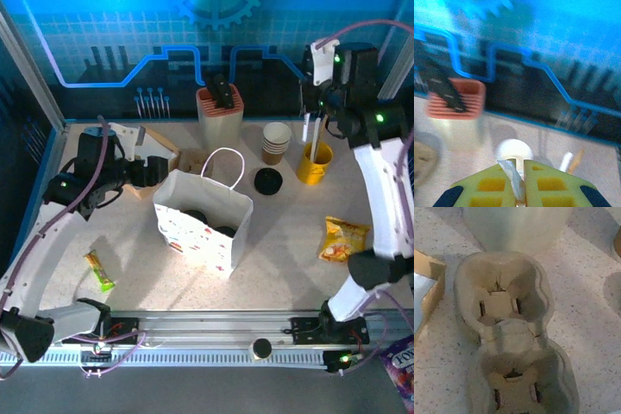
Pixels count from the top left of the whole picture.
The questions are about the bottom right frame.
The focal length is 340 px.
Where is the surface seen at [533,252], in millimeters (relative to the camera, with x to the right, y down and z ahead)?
(24, -85, 497)

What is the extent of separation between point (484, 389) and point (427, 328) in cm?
13.9

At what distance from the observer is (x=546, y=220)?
43.5 cm

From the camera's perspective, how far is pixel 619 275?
0.528m

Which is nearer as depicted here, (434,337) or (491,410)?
(491,410)

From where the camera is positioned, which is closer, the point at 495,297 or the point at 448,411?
the point at 448,411

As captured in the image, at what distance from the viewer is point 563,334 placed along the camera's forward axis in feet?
1.493

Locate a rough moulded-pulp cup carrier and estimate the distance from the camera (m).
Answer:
[508, 349], 0.343 m

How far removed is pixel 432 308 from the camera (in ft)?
1.371

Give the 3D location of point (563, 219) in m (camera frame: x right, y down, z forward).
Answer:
(0.064, -0.126, 0.468)

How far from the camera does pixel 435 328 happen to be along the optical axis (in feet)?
1.387

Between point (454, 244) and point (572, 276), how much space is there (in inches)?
7.03

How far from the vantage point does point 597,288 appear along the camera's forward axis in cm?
50.5

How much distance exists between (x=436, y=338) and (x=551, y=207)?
8.31 inches

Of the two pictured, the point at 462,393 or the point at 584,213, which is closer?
the point at 462,393

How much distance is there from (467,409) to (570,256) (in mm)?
279

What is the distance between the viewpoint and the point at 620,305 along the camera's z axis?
49.9cm

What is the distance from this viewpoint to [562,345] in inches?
17.58
